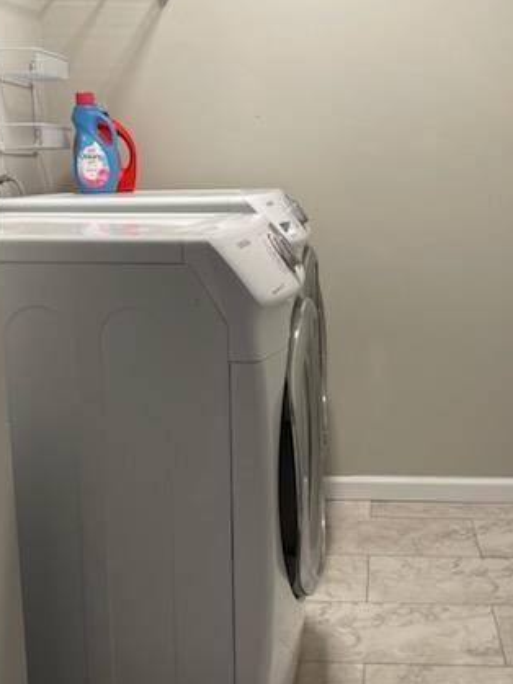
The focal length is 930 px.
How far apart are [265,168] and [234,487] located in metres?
1.58

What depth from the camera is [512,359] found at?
9.81 feet

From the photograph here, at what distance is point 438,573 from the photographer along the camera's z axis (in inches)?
101

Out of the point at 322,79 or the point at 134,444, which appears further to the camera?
the point at 322,79

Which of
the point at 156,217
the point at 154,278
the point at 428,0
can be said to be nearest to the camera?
the point at 154,278

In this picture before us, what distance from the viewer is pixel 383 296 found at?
3004mm

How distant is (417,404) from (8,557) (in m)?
1.86

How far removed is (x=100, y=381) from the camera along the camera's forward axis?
1.60 meters

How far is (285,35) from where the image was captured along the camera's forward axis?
2.88m

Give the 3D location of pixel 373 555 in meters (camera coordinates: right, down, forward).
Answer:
(0.34, 0.62, 2.69)

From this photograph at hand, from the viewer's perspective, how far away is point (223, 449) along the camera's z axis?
62.4 inches

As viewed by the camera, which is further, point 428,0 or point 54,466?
point 428,0

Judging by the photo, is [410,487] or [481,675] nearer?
[481,675]

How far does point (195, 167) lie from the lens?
2.98 meters

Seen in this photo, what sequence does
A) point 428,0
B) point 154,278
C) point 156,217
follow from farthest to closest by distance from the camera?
point 428,0
point 156,217
point 154,278

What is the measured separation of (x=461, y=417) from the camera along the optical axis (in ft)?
10.0

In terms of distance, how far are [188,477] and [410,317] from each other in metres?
1.56

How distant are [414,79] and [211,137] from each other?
654 millimetres

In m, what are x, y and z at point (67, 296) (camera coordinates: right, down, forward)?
(-0.32, -0.08, 1.58)

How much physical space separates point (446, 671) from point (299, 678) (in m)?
0.33

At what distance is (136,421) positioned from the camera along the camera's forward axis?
1606 mm

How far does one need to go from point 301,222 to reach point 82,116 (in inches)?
28.7

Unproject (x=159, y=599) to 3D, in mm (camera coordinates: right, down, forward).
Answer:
(-171, 456, 1649)
